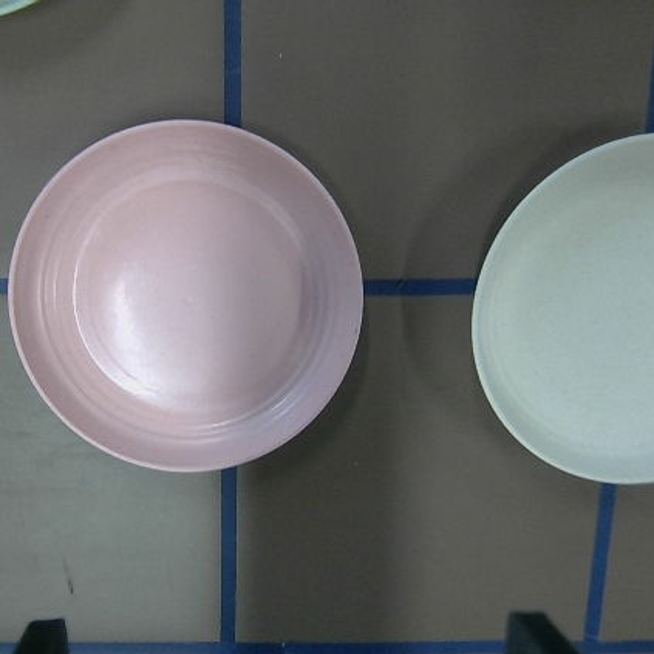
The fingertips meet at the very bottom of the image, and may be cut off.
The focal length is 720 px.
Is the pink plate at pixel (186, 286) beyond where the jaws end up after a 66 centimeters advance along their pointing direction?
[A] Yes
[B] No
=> B
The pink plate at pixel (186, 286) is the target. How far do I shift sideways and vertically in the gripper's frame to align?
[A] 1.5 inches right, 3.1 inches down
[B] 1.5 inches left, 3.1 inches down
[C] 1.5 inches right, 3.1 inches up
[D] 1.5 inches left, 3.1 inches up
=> D
